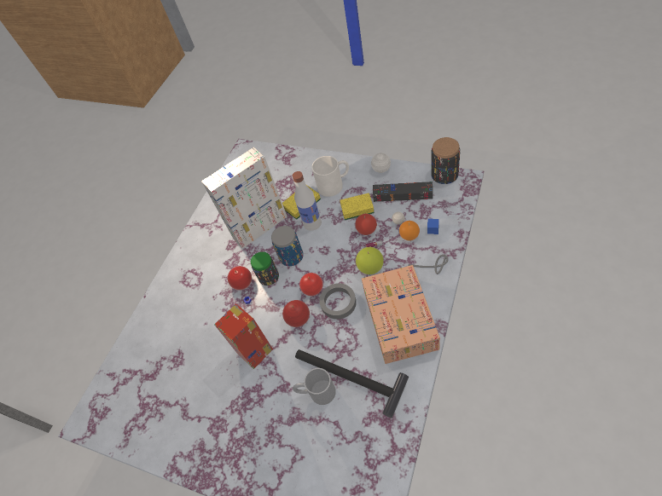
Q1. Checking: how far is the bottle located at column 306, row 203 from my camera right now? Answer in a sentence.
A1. It's 149 centimetres away.

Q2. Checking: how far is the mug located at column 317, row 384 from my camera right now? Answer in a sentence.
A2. It's 130 centimetres away.

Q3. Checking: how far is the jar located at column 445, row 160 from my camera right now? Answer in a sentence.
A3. It's 152 centimetres away.

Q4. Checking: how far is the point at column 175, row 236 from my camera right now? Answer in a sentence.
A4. It's 262 centimetres away.

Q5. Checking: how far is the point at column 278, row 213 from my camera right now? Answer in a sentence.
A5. It's 161 centimetres away.

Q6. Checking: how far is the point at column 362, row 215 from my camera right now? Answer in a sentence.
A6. It's 153 centimetres away.

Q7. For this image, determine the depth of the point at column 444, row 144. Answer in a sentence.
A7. The depth is 154 centimetres.

